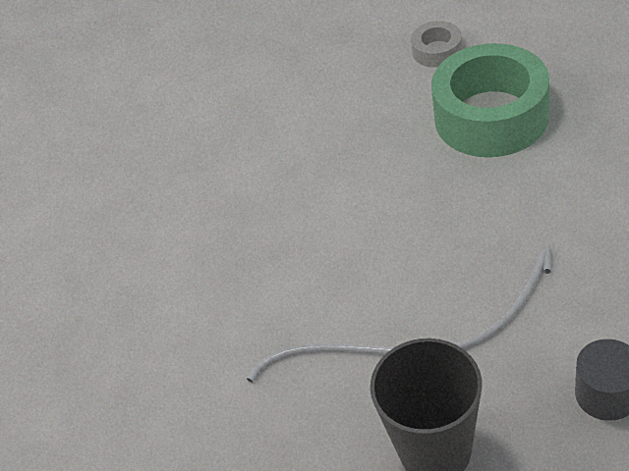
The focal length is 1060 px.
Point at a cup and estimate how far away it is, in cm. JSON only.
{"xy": [428, 400], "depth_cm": 82.2}
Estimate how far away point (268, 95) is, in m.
1.131
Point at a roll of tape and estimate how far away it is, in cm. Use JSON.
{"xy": [432, 35], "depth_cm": 114.0}
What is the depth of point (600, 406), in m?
0.806
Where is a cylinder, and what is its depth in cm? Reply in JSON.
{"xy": [603, 380], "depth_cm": 79.6}
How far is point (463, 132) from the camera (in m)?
1.008
